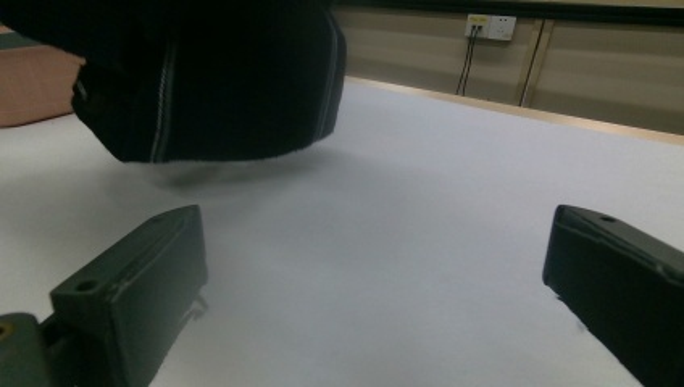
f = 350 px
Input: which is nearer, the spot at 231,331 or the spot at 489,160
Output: The spot at 231,331 is nearer.
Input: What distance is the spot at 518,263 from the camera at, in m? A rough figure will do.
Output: The depth is 0.20 m.
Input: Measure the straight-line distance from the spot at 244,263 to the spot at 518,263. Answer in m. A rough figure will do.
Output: About 0.16 m apart.
